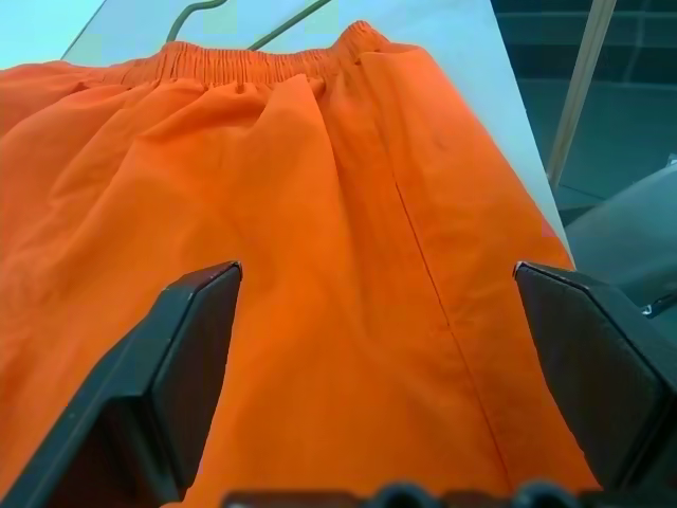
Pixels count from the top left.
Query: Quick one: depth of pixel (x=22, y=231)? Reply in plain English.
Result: That's 20.2 cm.
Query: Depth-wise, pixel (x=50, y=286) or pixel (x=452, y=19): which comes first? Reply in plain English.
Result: The closer one is pixel (x=50, y=286).
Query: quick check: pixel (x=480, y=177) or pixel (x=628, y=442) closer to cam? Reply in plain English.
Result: Pretty sure it's pixel (x=628, y=442).
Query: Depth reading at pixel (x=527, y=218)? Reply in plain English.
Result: Approximately 15.7 cm.
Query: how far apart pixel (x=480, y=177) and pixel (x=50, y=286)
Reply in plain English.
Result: They're about 18.9 cm apart.
